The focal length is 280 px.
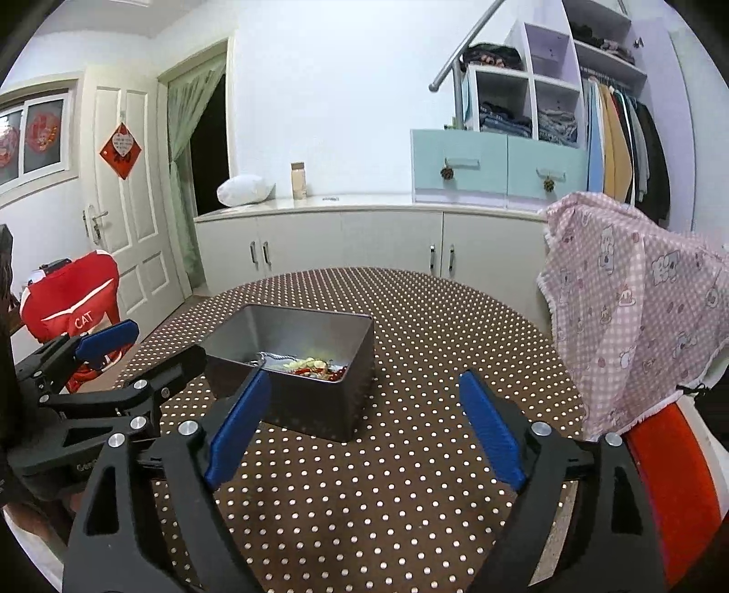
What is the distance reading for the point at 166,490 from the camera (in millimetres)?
142

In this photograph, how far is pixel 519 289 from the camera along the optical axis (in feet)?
3.18

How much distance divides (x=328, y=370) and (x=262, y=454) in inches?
4.24

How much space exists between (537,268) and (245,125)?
5.614 feet

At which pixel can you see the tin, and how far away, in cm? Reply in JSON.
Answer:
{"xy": [319, 411], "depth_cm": 19.1}

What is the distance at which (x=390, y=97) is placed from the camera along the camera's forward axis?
113.8 centimetres

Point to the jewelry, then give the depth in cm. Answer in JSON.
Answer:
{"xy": [310, 367], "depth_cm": 28.6}

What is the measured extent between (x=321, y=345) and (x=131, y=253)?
1975 millimetres

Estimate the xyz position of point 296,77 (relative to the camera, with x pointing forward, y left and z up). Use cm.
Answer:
(117.4, 37.0, 121.7)

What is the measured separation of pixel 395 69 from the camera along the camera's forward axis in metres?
1.06

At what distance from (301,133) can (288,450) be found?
1540 mm

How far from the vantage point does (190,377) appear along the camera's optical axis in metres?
0.12

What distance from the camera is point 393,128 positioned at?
1208 mm

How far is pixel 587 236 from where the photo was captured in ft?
2.17

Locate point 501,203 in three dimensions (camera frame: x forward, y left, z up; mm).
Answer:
(951, -532, 364)

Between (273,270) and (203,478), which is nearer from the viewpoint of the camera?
(203,478)

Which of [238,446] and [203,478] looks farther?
[238,446]

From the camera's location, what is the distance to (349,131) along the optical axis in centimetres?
126.4

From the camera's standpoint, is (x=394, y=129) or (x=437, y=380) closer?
(x=437, y=380)
